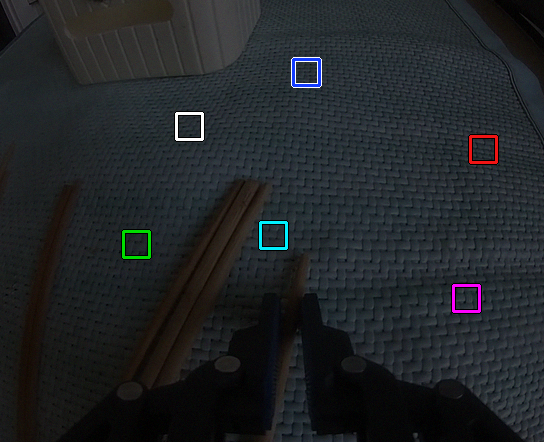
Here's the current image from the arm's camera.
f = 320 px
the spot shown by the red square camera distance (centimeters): 17
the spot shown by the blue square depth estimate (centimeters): 20
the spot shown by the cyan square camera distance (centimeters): 14
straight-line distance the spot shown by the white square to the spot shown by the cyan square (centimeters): 9
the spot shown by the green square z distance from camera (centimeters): 15
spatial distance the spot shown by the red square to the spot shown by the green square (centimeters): 21
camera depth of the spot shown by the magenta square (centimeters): 12
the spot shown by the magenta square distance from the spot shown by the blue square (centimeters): 17
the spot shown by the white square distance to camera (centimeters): 18
